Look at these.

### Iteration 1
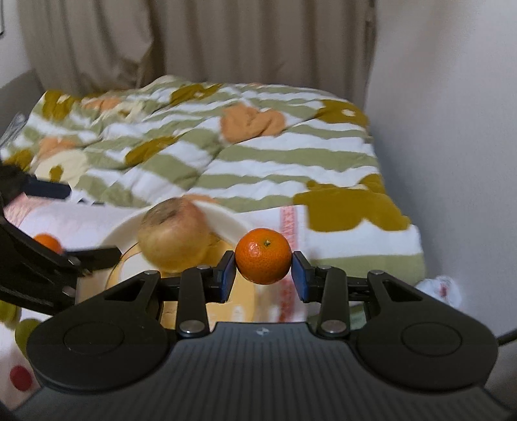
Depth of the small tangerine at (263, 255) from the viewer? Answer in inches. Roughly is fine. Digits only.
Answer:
5

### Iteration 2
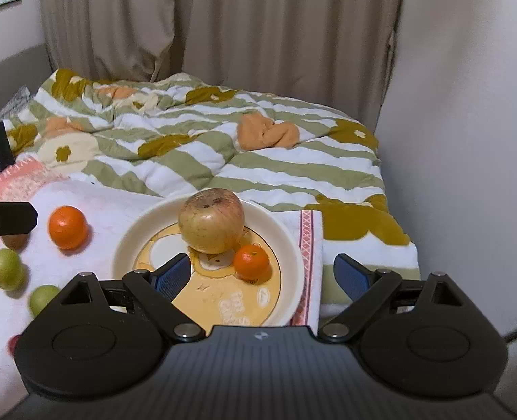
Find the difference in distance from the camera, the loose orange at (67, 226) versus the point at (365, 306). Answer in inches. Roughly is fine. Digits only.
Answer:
7
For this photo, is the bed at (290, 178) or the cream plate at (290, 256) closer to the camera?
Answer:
cream plate
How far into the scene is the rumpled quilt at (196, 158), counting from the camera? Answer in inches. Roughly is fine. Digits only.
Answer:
26
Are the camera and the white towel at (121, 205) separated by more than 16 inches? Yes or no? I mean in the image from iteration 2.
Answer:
no
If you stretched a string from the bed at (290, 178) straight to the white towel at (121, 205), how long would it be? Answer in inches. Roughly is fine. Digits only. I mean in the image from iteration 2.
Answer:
19
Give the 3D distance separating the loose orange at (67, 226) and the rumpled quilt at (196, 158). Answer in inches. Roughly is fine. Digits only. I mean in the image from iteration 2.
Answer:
18
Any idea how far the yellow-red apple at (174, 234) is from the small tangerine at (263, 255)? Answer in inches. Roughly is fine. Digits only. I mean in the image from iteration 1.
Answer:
4
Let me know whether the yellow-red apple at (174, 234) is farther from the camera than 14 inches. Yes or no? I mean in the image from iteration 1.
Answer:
no
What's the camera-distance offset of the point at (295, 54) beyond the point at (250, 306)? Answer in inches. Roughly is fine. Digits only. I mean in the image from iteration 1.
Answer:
35
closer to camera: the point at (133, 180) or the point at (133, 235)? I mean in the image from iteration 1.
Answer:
point at (133, 235)
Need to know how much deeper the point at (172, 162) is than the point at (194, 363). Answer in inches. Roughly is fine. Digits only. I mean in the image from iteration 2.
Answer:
23
